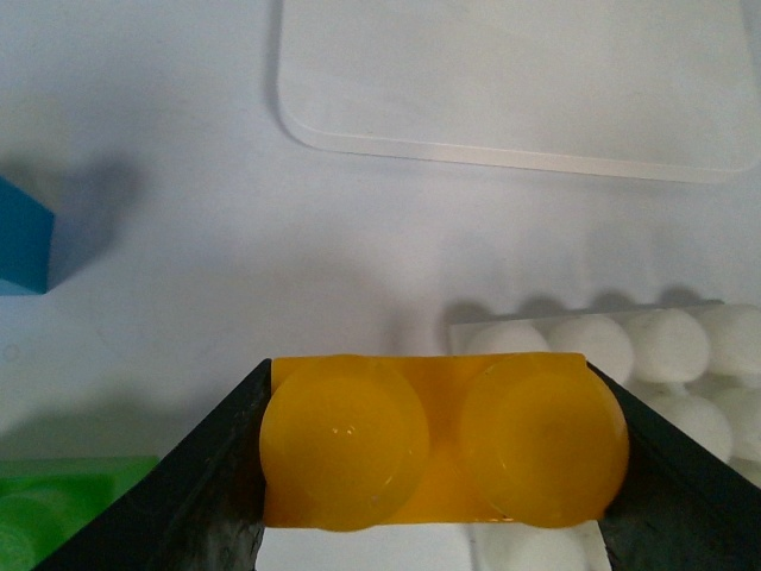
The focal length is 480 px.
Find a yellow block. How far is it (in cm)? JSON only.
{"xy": [371, 440], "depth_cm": 7.3}
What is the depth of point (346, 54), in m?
0.190
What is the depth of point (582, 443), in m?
0.074
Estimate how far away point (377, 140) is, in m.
0.186
